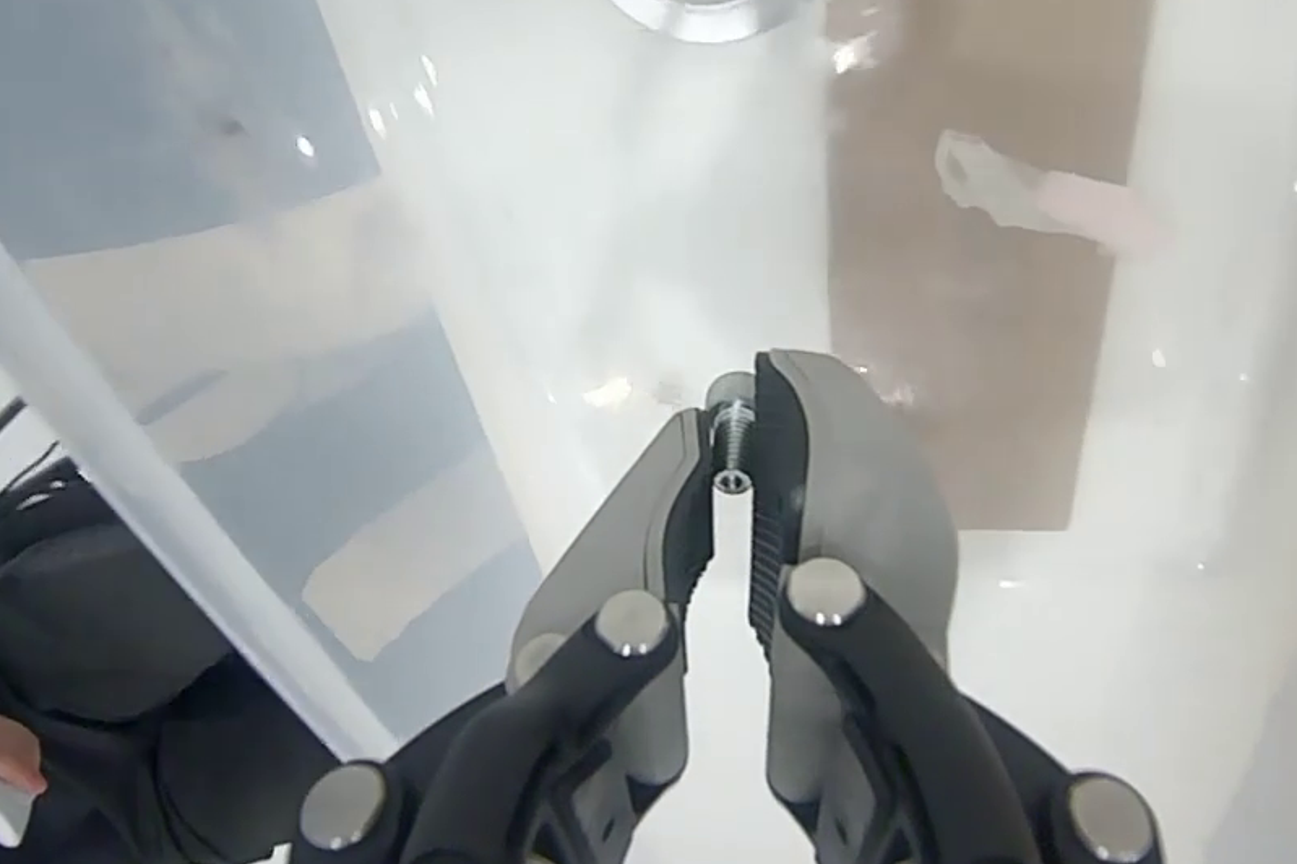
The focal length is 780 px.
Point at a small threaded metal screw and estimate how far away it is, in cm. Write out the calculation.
Position in the image: (731, 400)
Opposite edges: (729, 374), (729, 492)
Apparent size = 492 − 374 = 118 px
Physical size ≈ 2.0 cm
Distance = focal length × physical size / apparent size = 780 × 2.0 / 118 = 13.2 cm
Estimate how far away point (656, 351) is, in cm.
19.4
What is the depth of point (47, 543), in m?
0.727
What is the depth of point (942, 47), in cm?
14.4
